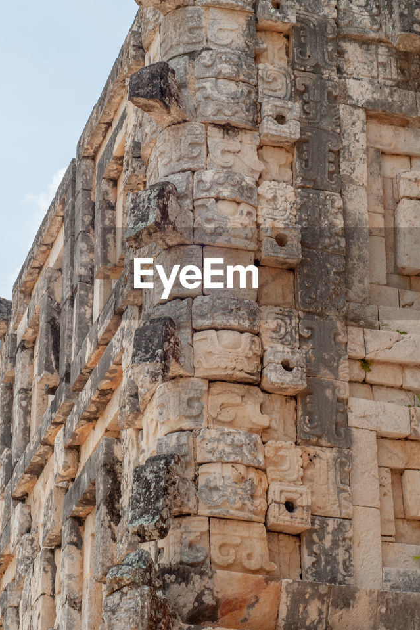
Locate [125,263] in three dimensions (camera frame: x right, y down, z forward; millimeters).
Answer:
(-582, -352, 9016)

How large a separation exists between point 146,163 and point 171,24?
95 cm

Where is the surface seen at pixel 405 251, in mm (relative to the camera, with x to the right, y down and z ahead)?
(1285, -416, 8671)

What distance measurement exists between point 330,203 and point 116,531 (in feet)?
8.97

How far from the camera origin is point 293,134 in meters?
8.55

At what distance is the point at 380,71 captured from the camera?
29.8 ft

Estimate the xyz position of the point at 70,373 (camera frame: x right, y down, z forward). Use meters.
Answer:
(-1.15, 0.48, 10.87)

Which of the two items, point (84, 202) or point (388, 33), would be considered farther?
point (84, 202)

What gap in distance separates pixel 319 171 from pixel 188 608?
9.98ft

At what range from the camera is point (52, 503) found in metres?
10.8

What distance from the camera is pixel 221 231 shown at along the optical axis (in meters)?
8.13

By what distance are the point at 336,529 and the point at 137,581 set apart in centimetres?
133

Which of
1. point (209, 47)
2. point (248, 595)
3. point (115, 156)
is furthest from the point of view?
point (115, 156)

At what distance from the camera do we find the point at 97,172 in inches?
442

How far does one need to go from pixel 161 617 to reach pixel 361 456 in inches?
67.7

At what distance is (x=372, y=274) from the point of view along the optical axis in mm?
8617

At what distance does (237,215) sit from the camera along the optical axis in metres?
8.22

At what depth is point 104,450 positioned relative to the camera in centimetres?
945

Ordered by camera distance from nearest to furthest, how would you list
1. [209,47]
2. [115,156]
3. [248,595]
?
[248,595] → [209,47] → [115,156]

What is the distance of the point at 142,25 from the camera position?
9338 millimetres

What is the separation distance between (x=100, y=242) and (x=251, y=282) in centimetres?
281

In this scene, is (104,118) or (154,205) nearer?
(154,205)
